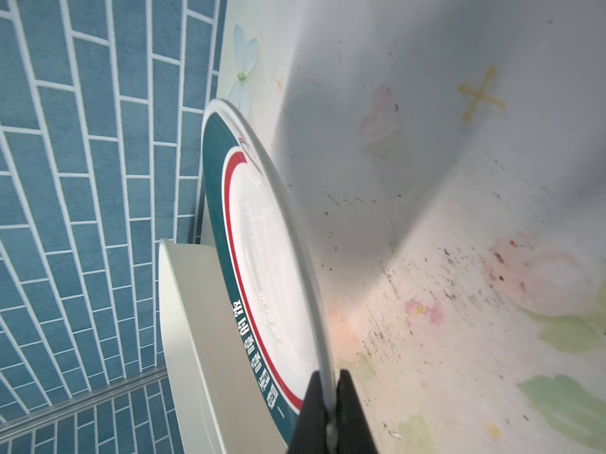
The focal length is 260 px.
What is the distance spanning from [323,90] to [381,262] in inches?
5.90

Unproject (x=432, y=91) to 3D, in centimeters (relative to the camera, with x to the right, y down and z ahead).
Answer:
(7.9, -7.6, 15.0)

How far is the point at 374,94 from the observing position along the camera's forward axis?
7.29 inches

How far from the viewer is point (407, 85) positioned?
0.163m

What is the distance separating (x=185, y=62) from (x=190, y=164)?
16.5 centimetres

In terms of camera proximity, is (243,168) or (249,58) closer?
(243,168)

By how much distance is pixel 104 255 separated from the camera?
0.557m

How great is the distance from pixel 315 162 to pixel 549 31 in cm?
17.2

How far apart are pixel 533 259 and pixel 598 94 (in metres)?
0.068

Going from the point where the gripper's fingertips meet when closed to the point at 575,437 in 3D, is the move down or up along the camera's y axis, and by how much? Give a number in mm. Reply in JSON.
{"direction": "down", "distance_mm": 38}

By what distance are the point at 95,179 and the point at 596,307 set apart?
0.593m

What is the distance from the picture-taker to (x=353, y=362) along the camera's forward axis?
22.4 cm

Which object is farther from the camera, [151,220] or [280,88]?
[151,220]

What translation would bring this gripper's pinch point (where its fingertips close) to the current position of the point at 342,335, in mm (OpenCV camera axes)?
(30, 40, 140)

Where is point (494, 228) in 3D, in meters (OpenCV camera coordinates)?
(0.102, 0.001, 0.127)

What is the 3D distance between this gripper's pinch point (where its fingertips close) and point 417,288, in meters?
0.103

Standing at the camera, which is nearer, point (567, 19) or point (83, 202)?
point (567, 19)

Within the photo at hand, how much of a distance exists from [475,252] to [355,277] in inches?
3.89

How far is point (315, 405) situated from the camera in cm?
7.4

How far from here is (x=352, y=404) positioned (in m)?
0.072

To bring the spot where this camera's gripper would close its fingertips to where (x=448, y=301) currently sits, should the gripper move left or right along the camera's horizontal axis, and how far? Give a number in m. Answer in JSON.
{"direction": "right", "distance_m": 0.082}

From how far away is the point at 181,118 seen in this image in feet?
1.515

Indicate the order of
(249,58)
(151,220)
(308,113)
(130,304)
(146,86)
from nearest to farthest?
1. (308,113)
2. (249,58)
3. (146,86)
4. (151,220)
5. (130,304)

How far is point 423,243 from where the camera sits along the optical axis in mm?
160

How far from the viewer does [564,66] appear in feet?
0.333

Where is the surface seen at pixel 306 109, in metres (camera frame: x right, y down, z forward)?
(0.006, -0.106, 0.252)

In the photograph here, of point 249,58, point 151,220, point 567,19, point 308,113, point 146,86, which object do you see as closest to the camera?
point 567,19
